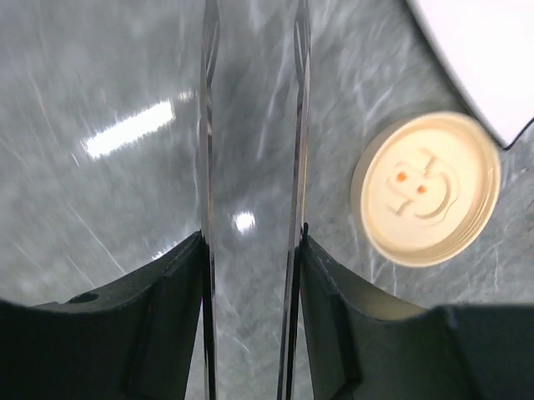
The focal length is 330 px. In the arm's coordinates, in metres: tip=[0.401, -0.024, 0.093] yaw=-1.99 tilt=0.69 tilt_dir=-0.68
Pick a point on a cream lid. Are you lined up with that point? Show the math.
Cream lid: at (427, 177)
Where the gripper would land if it went straight down: (233, 200)
Gap right in the picture ≈ 0.148 m
Gap up in the picture ≈ 0.014 m
Picture right, in the arm's axes = (cos(yaw), sin(yaw)) = (cos(-1.99), sin(-1.99)) = (-0.407, -0.913)
Picture up, in the arm's axes = (-sin(yaw), cos(yaw)) = (0.913, -0.407)
Move = gap right × picture right + gap up × picture up = 0.148 × (-0.407, -0.913) + 0.014 × (0.913, -0.407) = (-0.047, -0.141) m
Target = tip + move = (0.401, -0.024) + (-0.047, -0.141) = (0.354, -0.165) m
Length of the move = √((-0.047)² + (-0.141)²) = 0.149 m
Lined up (within 0.02 m)? 0.149 ≥ 0.02, so no
